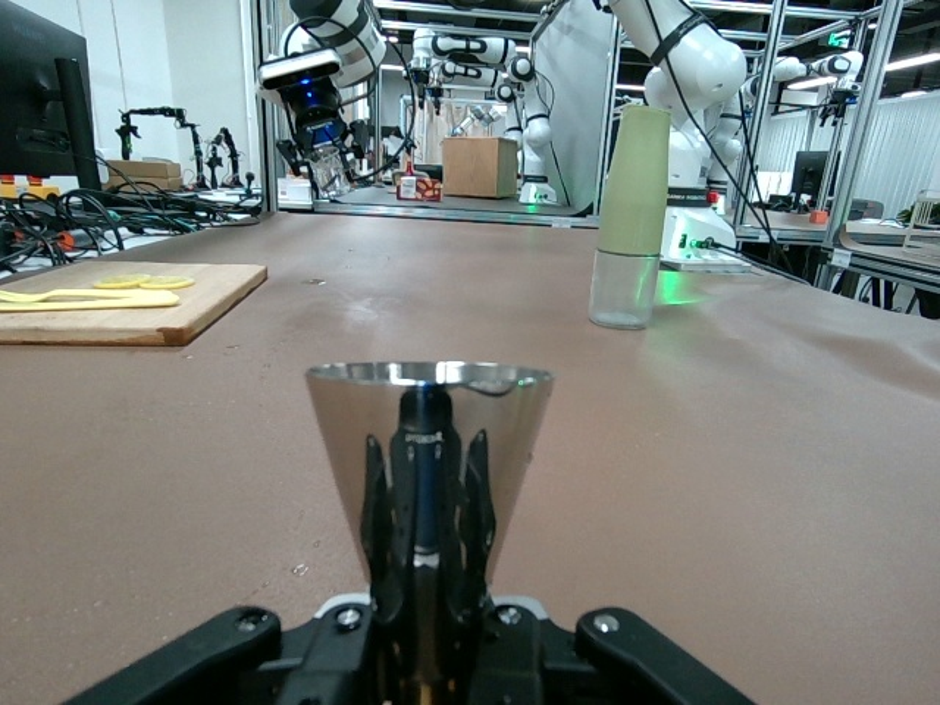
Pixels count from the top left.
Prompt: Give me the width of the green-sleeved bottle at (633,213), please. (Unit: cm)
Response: I'd say 6.8 centimetres.

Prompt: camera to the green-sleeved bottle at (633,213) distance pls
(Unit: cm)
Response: Somewhere near 59.9 centimetres.

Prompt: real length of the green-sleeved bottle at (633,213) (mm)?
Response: I'd put the green-sleeved bottle at (633,213) at 230 millimetres.

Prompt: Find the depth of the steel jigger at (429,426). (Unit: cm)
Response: I'd say 9.7 centimetres.

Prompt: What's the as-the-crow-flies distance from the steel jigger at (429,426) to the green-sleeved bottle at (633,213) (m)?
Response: Just about 0.556 metres.

